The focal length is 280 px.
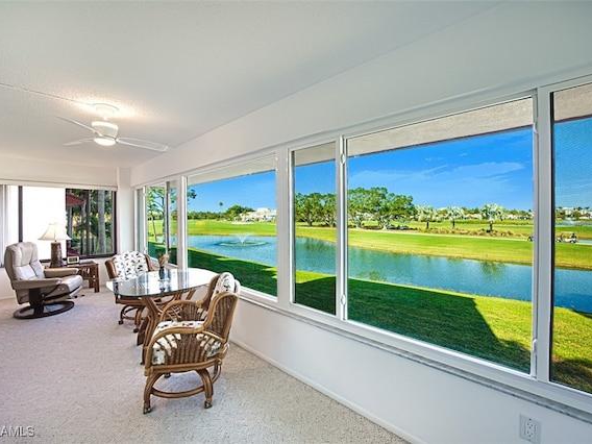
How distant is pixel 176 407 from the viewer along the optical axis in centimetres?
220

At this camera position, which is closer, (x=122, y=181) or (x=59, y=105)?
(x=59, y=105)

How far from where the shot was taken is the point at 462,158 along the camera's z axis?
251 cm

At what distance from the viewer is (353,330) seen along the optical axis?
7.14 feet

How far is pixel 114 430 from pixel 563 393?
2659mm

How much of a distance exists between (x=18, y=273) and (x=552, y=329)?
614 cm

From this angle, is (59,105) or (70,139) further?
(70,139)

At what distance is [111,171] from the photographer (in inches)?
246

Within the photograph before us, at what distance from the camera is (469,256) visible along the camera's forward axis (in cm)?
248

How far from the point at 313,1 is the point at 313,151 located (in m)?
1.27

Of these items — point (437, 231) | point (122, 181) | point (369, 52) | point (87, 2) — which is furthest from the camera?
point (122, 181)

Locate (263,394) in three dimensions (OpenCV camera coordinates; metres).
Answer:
(-0.27, 1.44, 2.35)

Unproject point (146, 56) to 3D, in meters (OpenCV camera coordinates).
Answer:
(-1.02, -1.13, 1.93)

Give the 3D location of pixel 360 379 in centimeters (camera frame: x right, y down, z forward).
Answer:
(48, 118, 210)

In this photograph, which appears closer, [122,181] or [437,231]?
[437,231]

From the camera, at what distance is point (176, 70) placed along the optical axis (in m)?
2.12

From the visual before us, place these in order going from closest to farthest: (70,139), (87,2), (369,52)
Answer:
(87,2)
(369,52)
(70,139)

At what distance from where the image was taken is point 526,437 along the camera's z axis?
4.62ft

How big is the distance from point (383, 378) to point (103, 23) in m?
2.80

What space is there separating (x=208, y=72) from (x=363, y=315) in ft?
7.70

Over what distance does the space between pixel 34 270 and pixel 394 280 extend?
5768 mm

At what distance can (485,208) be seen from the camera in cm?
204

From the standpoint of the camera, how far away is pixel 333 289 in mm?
2437
